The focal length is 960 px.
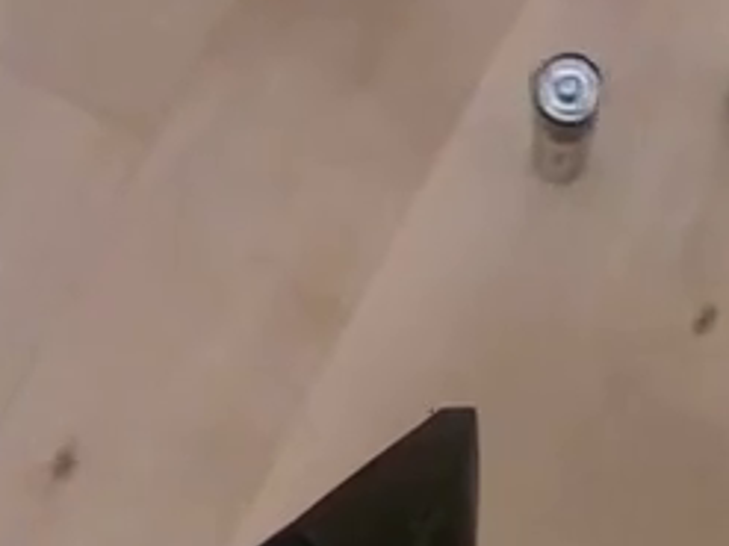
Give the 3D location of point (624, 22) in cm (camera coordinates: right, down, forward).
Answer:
(4.7, -4.5, 16.8)

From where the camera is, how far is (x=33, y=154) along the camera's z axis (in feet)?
0.602

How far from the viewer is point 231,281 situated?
0.576ft

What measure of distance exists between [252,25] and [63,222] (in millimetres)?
49

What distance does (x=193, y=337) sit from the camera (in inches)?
6.91

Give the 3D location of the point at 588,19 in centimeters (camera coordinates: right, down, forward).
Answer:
(4.1, -4.6, 16.9)

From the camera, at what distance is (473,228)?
16.9 cm

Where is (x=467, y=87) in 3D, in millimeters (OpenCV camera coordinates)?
(19, -33, 172)

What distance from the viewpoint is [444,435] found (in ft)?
0.321

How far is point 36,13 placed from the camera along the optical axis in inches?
7.32

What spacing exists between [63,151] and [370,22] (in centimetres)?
5.9

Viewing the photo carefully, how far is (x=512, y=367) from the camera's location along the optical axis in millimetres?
166

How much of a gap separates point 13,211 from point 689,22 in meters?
0.125

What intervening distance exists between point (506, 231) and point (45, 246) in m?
0.082

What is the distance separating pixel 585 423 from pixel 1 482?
102mm

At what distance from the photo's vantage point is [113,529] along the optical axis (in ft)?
0.574

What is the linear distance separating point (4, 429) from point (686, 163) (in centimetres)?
12.9

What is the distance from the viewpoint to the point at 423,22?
174 millimetres
